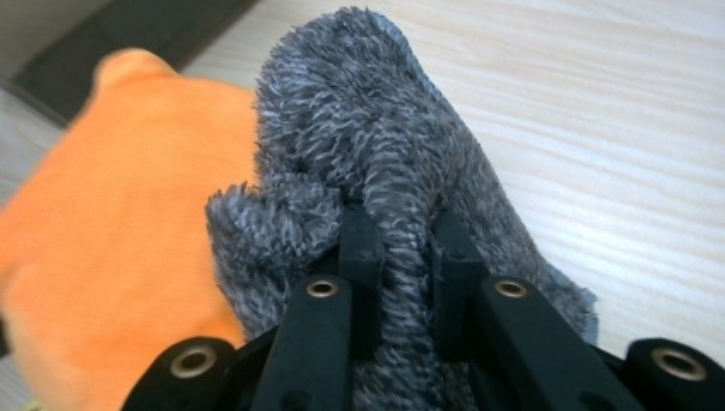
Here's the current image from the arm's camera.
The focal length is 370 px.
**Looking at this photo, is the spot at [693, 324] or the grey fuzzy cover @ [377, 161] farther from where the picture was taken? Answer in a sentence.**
The spot at [693, 324] is deeper.

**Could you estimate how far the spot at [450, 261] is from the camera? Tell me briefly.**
Somewhere near 7.6cm.

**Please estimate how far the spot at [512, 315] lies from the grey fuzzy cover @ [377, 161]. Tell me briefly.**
Close to 4.9cm.

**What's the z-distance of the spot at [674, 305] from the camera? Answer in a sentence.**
It's 16.4cm away.

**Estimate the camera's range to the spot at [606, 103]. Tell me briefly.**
21.7cm.

